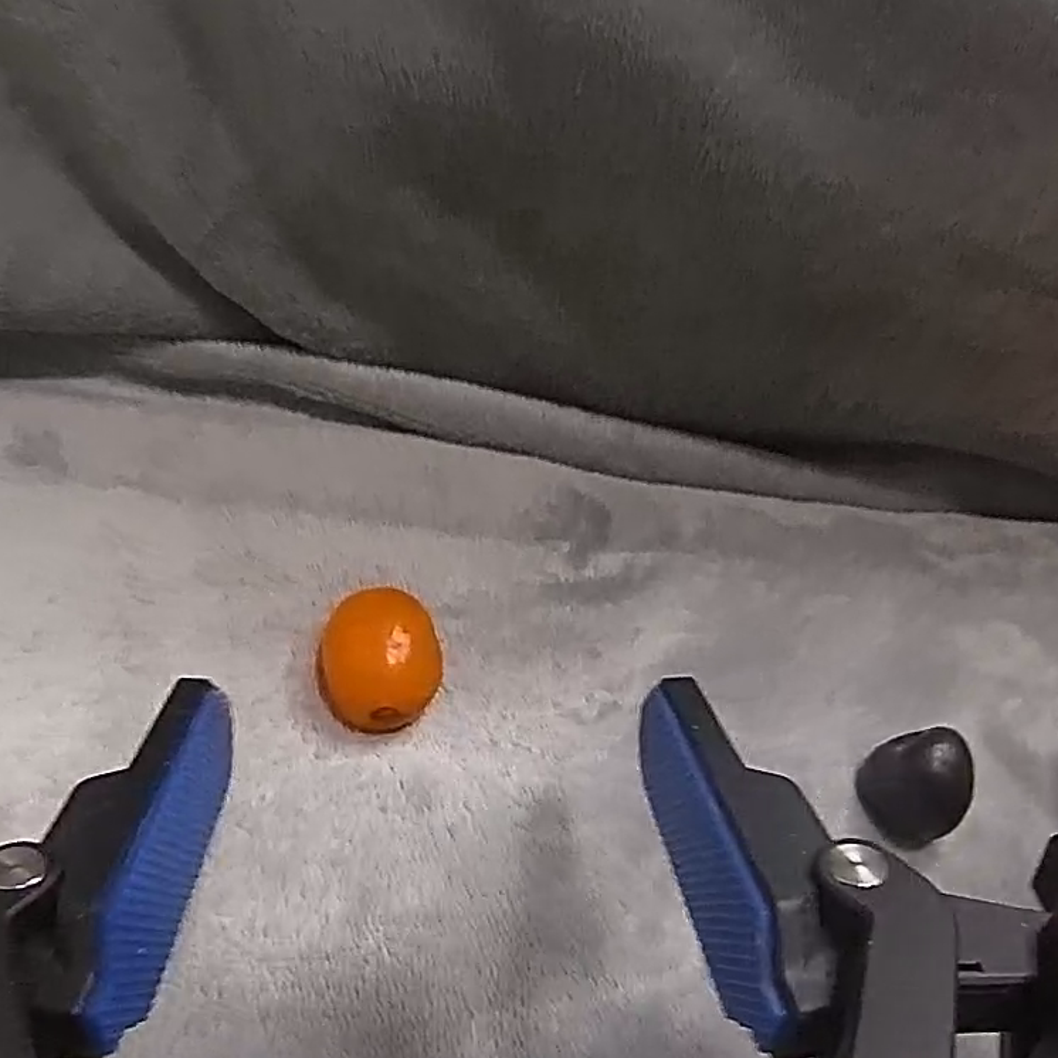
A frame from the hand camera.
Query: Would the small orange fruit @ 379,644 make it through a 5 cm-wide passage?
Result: yes
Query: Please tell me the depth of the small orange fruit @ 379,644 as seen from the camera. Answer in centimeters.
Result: Looks like 16.3 cm.
